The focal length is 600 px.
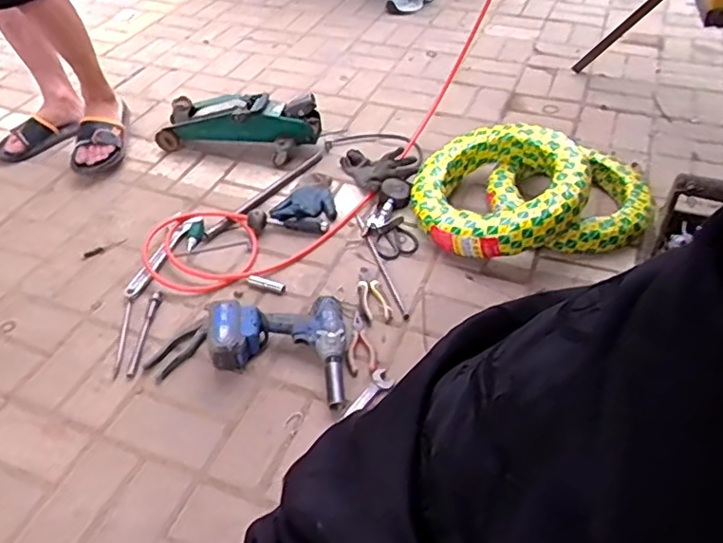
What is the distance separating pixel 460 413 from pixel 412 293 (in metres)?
0.959

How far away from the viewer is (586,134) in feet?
5.671

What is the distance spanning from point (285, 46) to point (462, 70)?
68.4 cm

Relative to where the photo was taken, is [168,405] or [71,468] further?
[168,405]

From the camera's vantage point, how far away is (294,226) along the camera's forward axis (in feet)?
4.482

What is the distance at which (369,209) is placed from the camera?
4.634 ft

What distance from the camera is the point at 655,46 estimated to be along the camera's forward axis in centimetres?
223.5

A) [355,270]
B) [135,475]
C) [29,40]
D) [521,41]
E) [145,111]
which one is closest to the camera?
[135,475]

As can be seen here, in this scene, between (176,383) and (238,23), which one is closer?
(176,383)

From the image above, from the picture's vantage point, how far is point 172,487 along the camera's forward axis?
0.889 m

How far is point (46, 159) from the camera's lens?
1.624 meters

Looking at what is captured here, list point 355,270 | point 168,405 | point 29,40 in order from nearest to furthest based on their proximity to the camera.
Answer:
point 168,405 → point 355,270 → point 29,40

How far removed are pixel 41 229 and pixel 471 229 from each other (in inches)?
38.30

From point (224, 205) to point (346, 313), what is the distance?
52.7 cm

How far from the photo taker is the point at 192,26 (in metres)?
2.302

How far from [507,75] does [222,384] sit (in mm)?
1545

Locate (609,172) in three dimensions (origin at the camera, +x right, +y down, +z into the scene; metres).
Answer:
(0.592, -0.237, 1.425)

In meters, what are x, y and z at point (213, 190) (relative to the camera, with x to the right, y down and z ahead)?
(-0.377, -0.208, 1.527)

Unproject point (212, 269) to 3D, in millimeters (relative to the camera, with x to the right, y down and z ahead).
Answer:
(-322, -5, 1287)

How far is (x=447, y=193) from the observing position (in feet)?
4.596

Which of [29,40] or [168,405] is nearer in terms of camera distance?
[168,405]

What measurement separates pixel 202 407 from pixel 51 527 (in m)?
0.273

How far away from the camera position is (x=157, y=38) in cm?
223.7
